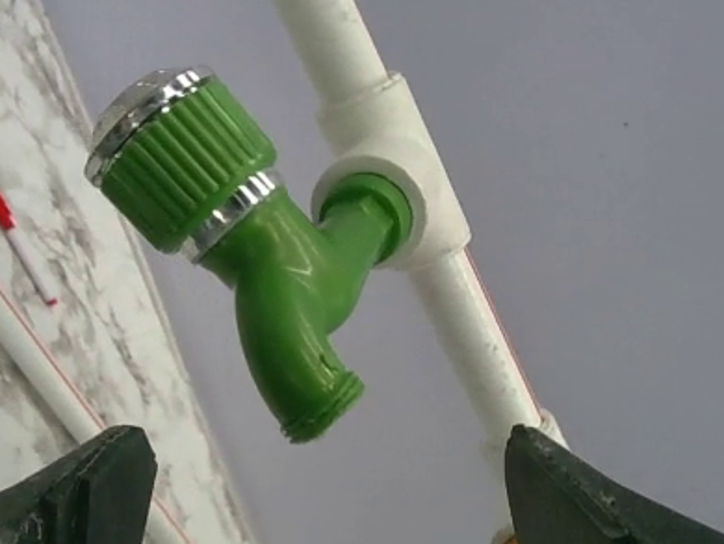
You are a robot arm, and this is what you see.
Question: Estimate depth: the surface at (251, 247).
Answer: 16.3 centimeters

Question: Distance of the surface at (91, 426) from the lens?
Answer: 58.2 centimeters

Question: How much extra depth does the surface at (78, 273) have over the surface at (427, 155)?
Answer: 43.0 centimeters

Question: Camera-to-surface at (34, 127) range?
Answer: 70.3 centimeters

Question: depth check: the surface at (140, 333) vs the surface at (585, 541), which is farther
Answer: The surface at (140, 333)

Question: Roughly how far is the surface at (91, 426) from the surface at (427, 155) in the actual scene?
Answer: 44.4 centimeters

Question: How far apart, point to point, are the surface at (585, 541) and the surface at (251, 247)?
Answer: 9.7 centimeters

